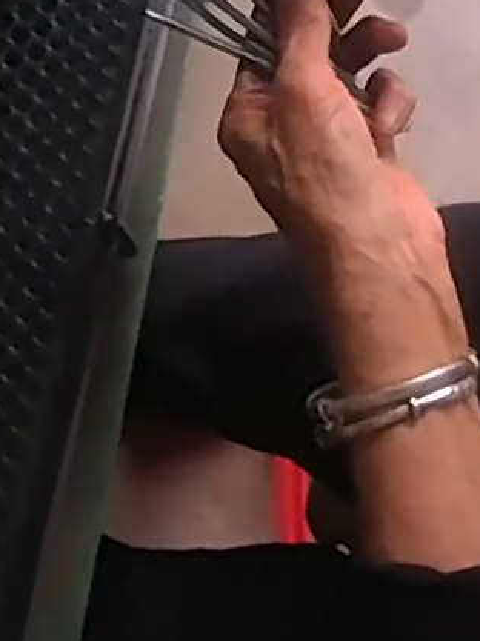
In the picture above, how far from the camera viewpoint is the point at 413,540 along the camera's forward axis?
0.313 m

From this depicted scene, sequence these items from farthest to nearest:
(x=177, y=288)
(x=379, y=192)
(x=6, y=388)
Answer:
1. (x=177, y=288)
2. (x=6, y=388)
3. (x=379, y=192)

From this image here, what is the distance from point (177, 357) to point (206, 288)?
0.043 m

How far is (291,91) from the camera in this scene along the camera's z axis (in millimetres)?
322

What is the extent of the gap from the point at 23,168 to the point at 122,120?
4.8 centimetres

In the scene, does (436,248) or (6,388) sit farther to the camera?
(6,388)

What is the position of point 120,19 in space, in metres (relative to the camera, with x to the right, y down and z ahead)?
(-0.053, -0.133, 0.397)

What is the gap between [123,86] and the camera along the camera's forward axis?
0.397 m

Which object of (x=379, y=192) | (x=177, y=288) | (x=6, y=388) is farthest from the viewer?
(x=177, y=288)

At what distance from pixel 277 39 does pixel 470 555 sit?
196mm

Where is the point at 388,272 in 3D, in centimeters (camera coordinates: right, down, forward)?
(5.0, -1.6, 31.3)

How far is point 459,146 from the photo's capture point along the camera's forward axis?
106.6 centimetres

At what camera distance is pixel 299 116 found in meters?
0.320

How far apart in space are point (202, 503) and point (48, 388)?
67.2 centimetres

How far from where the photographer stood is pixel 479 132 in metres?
1.072

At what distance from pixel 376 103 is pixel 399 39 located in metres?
0.027

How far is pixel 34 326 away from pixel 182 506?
2.254 feet

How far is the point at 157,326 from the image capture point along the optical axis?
53.5 centimetres

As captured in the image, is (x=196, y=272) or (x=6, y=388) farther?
(x=196, y=272)

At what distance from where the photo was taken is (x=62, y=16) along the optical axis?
0.397 metres

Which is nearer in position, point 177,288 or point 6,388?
point 6,388

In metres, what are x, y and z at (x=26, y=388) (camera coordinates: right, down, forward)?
(-0.086, 0.026, 0.384)

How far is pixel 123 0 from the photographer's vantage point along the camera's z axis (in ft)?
1.302
